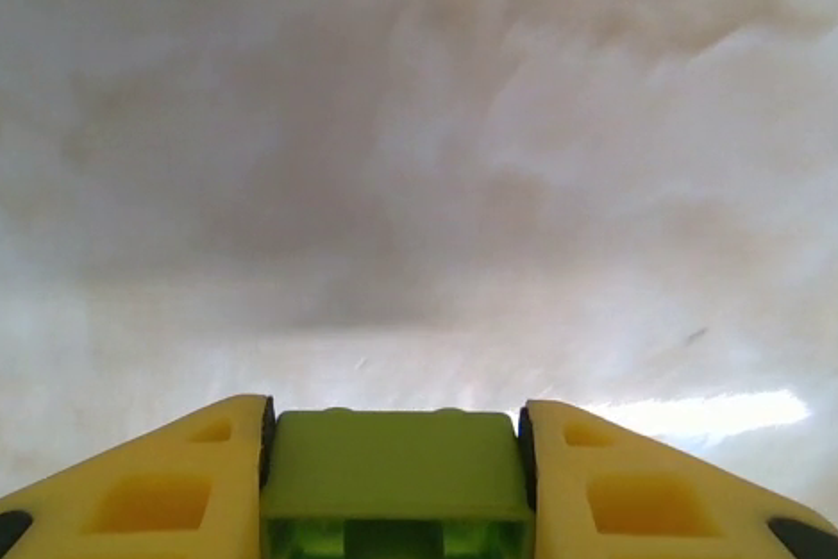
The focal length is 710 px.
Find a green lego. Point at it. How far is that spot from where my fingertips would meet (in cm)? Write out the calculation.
Where the fingertips would meet: pixel (398, 441), depth: about 9.4 cm
Green lego: pixel (390, 509), depth: about 6.7 cm
Forward = object depth - fingertip depth = 6.7 - 9.4 = -2.7 cm
Right of the fingertips: about -0.1 cm
Down from the fingertips: about -0.3 cm
Straight-line distance = sqrt(forward^2 + right^2 + down^2) = sqrt((-2.7)^2 + (-0.1)^2 + (-0.3)^2) = 2.7 cm
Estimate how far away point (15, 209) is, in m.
0.139
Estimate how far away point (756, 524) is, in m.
0.062
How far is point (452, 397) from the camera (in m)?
0.146
